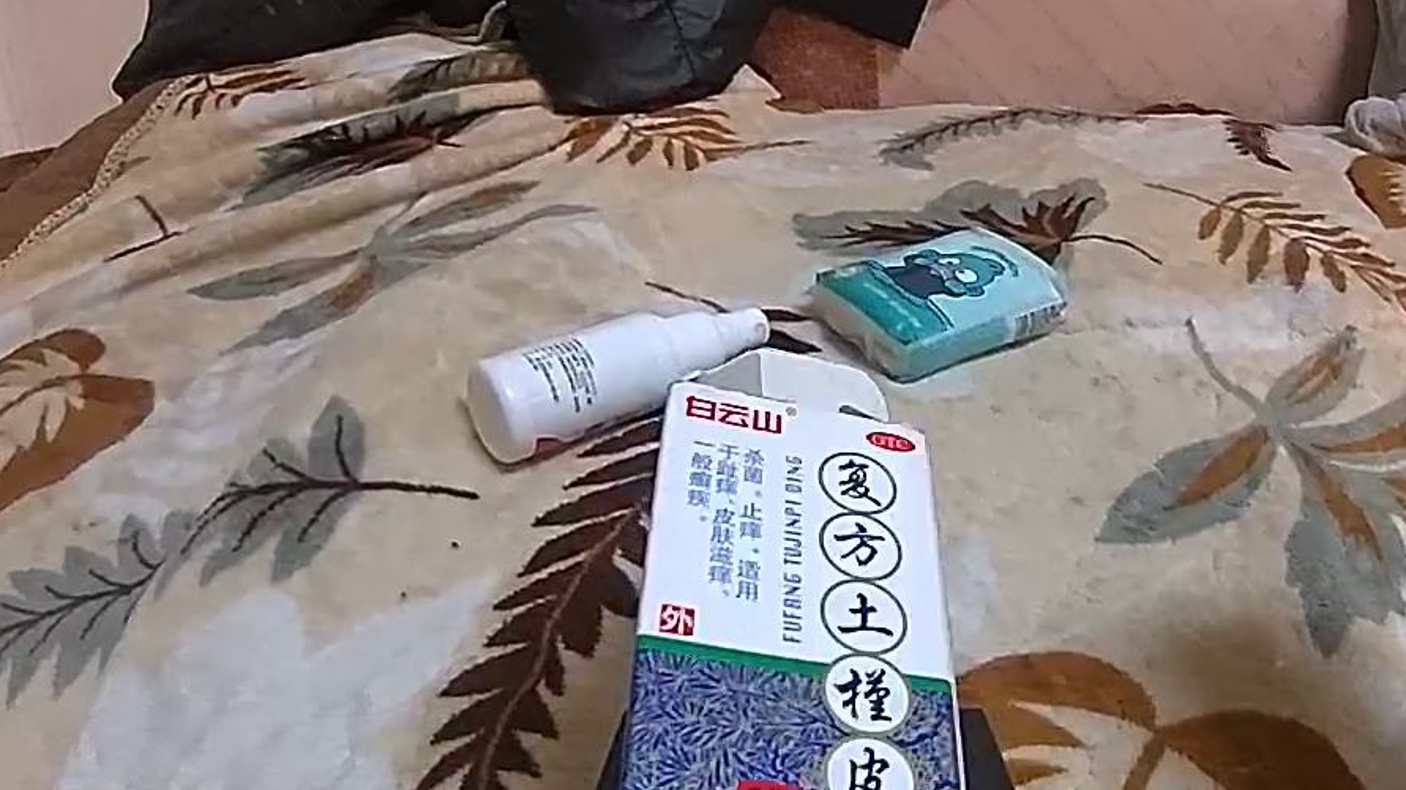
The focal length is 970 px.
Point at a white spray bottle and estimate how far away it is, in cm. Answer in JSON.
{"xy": [606, 376], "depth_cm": 26.6}
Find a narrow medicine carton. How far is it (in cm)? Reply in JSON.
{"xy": [796, 636], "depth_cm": 10.0}
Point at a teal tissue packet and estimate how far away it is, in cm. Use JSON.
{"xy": [938, 297], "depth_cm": 30.8}
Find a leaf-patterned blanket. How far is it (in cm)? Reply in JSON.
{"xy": [180, 699], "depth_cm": 18.5}
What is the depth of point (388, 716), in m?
0.191
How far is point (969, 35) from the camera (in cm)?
59.6
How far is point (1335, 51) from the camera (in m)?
0.614
